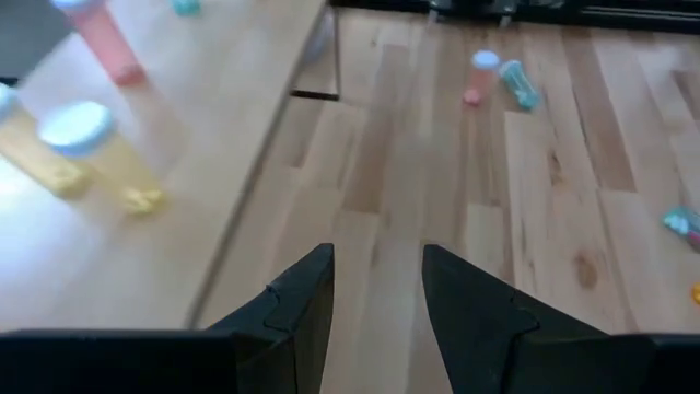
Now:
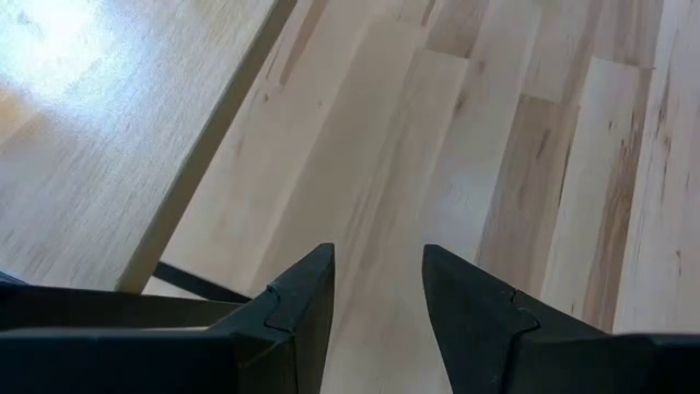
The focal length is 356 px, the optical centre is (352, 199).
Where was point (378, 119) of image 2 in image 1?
hidden
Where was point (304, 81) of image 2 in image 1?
[245, 249]
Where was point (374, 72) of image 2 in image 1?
[304, 235]
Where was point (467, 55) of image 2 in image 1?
[376, 210]
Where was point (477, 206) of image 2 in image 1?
[400, 343]
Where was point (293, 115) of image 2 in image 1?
[238, 282]
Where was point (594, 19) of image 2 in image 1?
[464, 173]
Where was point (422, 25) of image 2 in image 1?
[338, 191]
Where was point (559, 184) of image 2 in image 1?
hidden
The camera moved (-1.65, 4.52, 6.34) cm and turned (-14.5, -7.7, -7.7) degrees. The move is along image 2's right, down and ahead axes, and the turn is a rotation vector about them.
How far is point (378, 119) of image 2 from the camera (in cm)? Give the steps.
In image 1: hidden, so can't triangulate
Depth ≈ 27.0 cm
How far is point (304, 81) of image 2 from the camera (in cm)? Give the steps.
In image 1: (245, 249)
Lens distortion: small
Without the rotation = (245, 249) rotated by (14.5, 7.7, 7.7) degrees = (296, 147)
Parallax in y = 147 − 81 = 66 px
Pixels from centre = 147 − 199 = -52 px
Depth = (focal length × move down − pixels from centre × move ahead) ÷ parallax = (356 × 4.52 − (-52) × 6.34) ÷ 66 = (1609.12 − (-329.68)) ÷ 66 = 1938.8 ÷ 66 = 29.4 cm
